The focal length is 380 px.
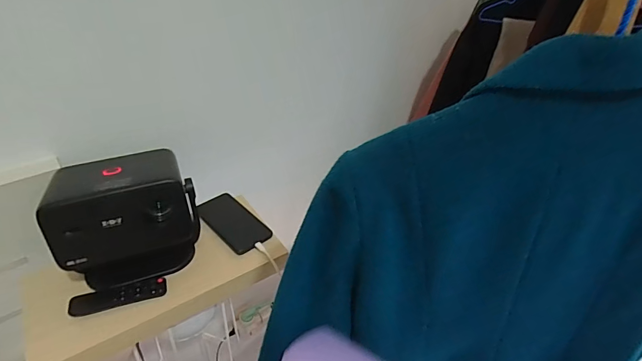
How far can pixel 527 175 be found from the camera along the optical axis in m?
0.34

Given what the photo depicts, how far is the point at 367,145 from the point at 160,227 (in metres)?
0.38

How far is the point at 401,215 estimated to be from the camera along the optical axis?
0.35 m

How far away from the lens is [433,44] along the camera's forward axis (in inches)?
49.84

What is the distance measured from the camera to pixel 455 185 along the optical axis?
1.133ft

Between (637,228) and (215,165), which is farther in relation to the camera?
(215,165)

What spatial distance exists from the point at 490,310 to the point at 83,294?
1.908 feet

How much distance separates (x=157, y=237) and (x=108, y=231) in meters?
0.07

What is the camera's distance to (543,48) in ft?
0.94

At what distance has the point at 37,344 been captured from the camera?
0.52 m

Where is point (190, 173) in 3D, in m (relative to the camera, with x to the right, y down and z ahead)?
(-0.318, -0.017, 0.933)

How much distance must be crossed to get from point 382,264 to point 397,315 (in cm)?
8.1

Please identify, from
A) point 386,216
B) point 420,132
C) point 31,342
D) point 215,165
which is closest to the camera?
point 420,132

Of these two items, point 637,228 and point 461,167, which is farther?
point 637,228

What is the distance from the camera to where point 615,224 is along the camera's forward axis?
38.3 centimetres

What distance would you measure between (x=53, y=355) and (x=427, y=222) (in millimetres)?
534

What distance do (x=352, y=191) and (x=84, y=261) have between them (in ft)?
1.40

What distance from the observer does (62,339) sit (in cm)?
53.7

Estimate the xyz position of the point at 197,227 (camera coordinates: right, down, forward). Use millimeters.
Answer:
(-220, 84, 680)

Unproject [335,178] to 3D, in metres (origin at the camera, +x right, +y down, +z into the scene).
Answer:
(0.013, -0.002, 0.339)

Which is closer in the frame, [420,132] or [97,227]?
[420,132]

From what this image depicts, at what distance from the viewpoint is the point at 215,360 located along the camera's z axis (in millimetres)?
1104

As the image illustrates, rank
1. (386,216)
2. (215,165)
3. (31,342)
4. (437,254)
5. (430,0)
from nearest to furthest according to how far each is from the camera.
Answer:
(386,216) < (437,254) < (31,342) < (215,165) < (430,0)
